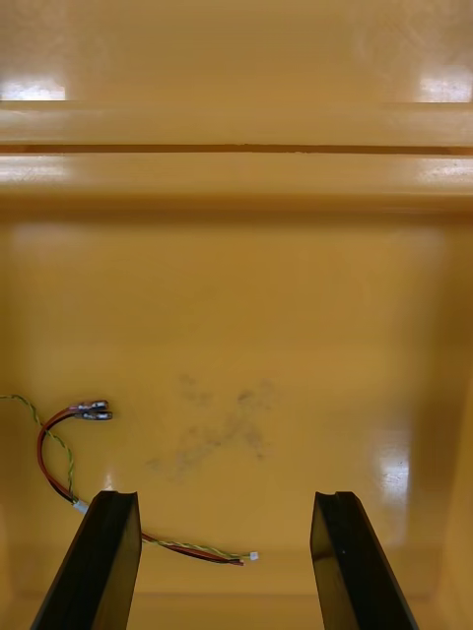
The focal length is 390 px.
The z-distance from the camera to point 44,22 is 190 millimeters.
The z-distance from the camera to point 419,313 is 226 millimeters.
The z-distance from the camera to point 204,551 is 265 millimeters.
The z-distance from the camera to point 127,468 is 249 millimeters.
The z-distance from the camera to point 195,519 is 258 millimeters.
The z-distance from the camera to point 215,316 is 226 millimeters.
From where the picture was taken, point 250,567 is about 268 millimeters away.
